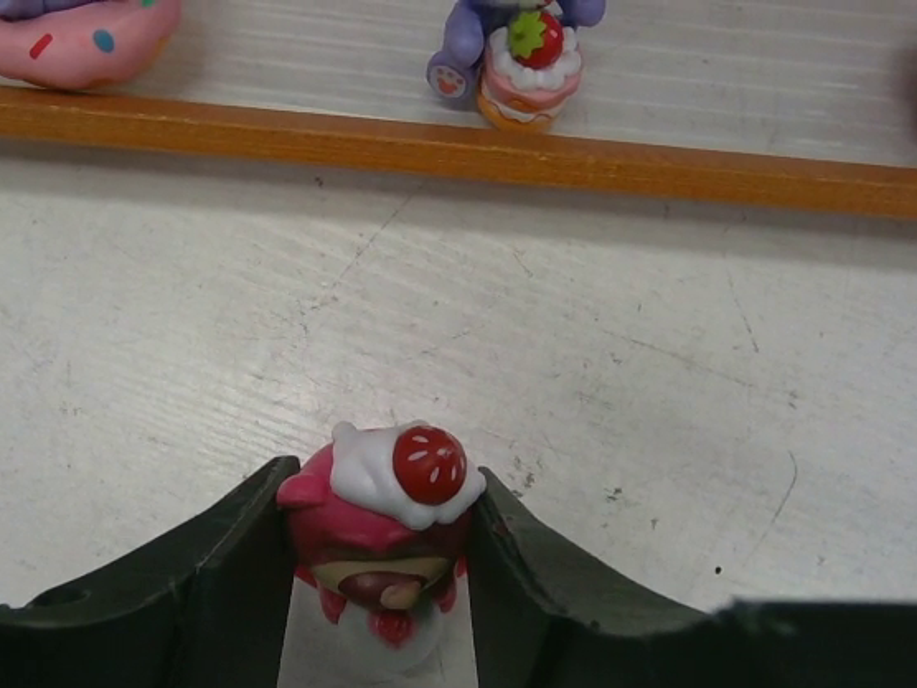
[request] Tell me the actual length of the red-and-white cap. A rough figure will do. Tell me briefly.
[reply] 1 inch.
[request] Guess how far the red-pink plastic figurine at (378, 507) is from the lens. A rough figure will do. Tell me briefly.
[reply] About 4 inches from the camera.
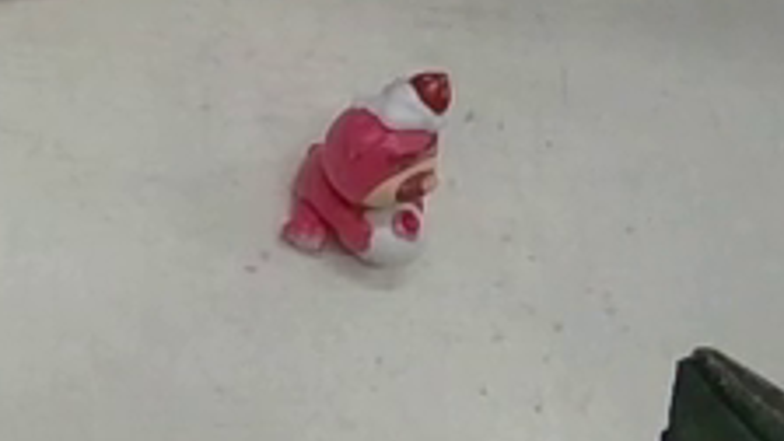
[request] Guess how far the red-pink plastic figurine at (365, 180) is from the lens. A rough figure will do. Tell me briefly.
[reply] About 16 inches from the camera.
